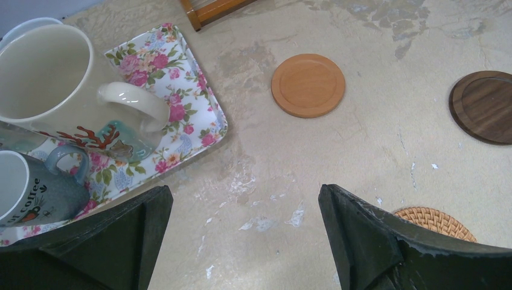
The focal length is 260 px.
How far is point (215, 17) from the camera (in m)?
0.377
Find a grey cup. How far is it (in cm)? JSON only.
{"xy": [43, 194], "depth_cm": 24.3}
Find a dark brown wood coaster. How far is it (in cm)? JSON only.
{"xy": [480, 96], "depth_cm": 28.7}
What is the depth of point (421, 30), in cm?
33.2
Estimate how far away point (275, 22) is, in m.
0.368
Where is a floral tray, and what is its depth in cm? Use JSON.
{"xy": [153, 60], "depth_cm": 37.0}
